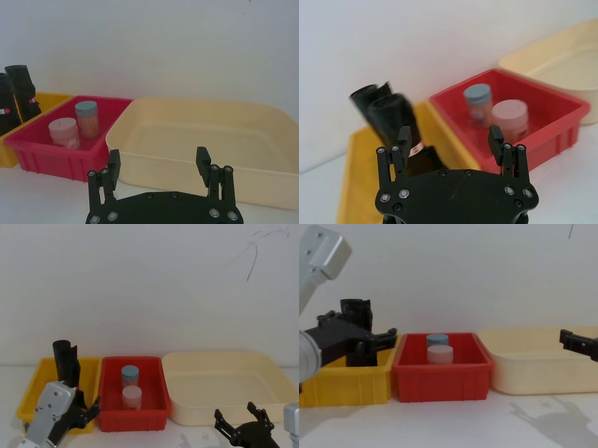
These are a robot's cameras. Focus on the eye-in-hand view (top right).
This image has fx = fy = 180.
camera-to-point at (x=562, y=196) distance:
25.9 cm
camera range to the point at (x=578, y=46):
56.5 cm
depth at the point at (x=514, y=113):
31.2 cm
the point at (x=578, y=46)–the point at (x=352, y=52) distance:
63.5 cm
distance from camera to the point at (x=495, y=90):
49.1 cm
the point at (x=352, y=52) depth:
36.8 cm
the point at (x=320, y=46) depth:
34.1 cm
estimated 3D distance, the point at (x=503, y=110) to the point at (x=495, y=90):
17.3 cm
